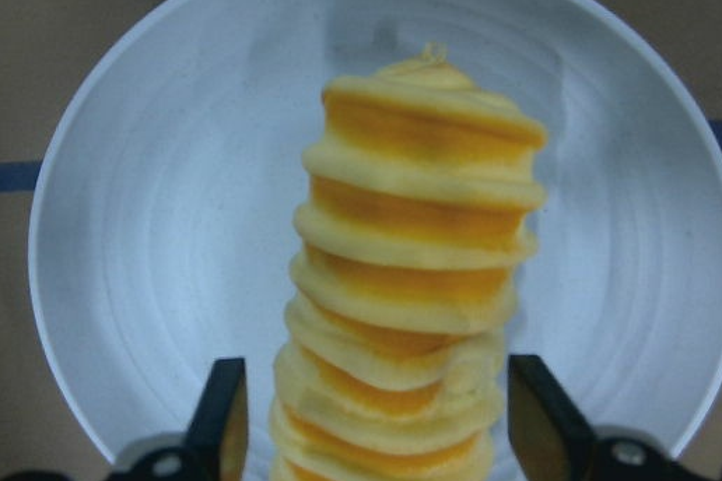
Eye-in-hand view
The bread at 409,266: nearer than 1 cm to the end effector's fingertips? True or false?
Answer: False
